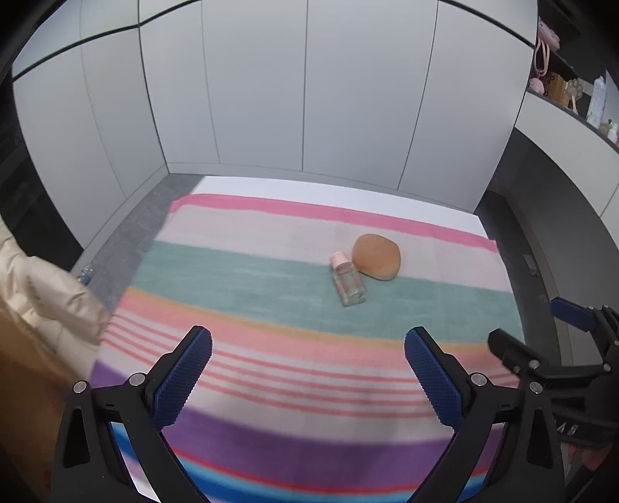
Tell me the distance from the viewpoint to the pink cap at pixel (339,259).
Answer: 0.268 m
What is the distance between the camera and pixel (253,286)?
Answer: 0.265 m
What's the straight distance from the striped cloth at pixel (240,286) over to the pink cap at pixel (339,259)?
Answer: 0.117 m
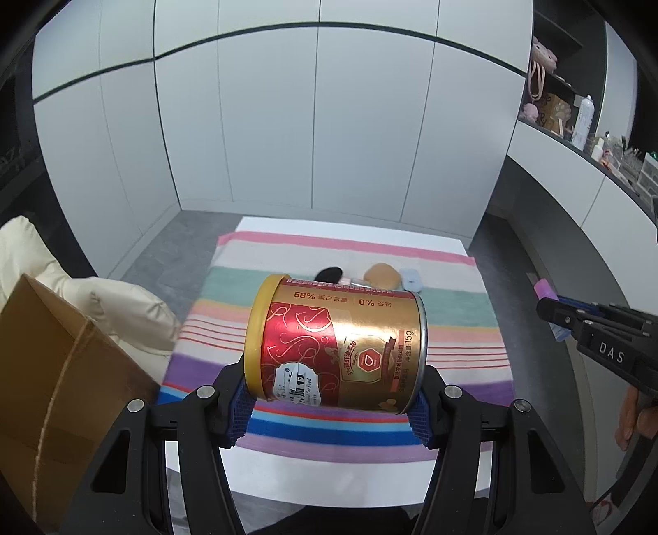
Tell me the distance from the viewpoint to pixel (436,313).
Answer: 0.411 m
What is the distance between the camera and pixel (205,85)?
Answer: 0.849 m
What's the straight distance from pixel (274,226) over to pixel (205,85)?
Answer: 0.981 m
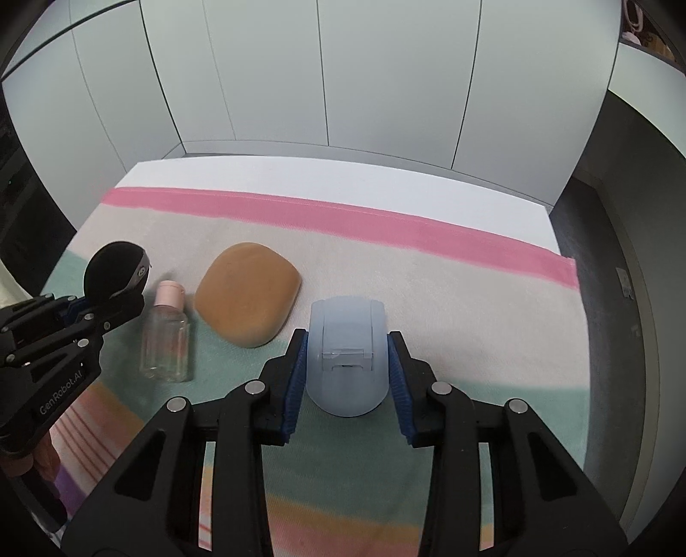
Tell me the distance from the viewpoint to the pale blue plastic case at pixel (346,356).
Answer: 0.107 m
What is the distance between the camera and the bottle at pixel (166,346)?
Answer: 0.121 m
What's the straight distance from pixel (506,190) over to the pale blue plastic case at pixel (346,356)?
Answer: 0.975 m
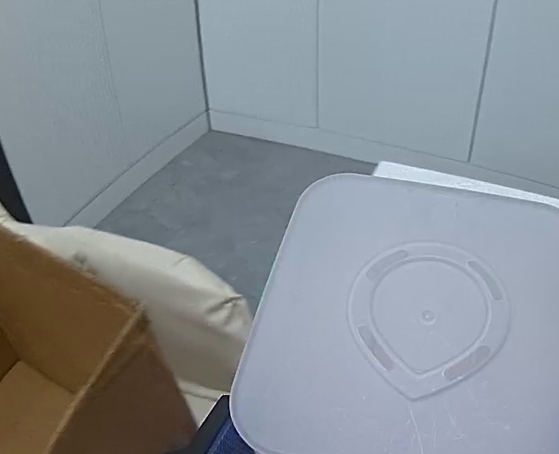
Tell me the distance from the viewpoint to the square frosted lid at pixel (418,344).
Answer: 0.104 m
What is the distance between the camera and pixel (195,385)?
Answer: 0.435 m
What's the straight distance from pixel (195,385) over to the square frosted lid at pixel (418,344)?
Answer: 0.369 m
